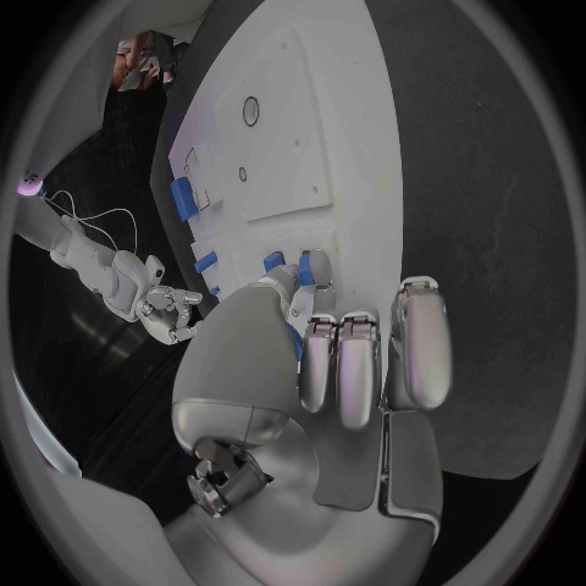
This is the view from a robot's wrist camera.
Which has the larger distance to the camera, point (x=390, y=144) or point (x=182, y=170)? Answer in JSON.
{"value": "point (x=182, y=170)"}
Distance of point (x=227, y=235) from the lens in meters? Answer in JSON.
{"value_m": 0.23}
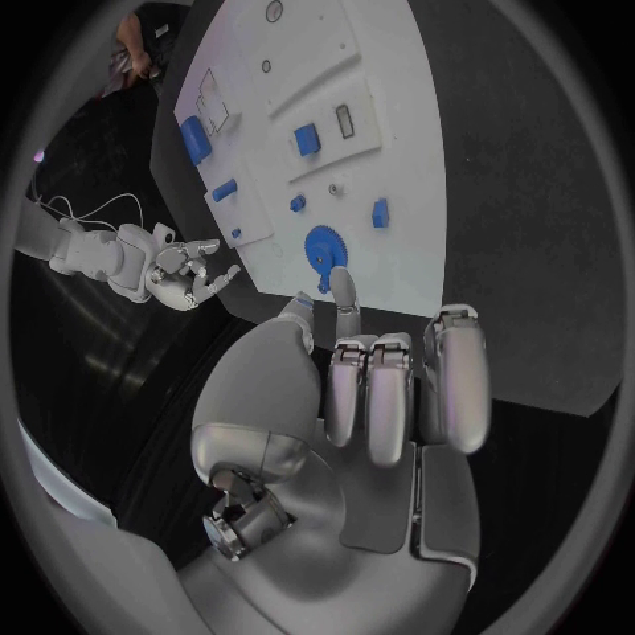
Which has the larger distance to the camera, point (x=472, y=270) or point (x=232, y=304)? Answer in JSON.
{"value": "point (x=232, y=304)"}
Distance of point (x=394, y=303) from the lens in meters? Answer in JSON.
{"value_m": 0.22}
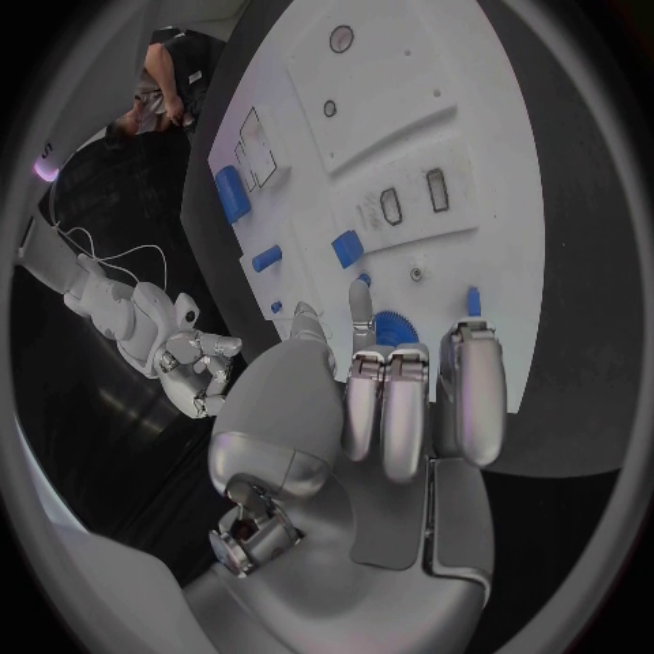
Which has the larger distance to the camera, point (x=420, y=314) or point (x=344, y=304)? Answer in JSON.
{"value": "point (x=344, y=304)"}
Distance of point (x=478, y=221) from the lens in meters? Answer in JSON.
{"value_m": 0.09}
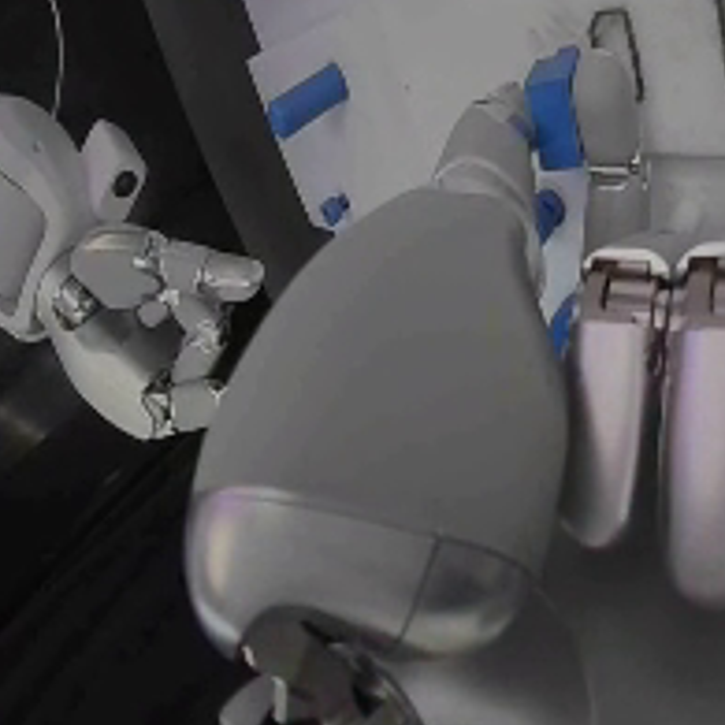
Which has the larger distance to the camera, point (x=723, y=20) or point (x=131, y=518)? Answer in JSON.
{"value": "point (x=131, y=518)"}
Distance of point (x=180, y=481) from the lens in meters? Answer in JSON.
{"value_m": 1.55}
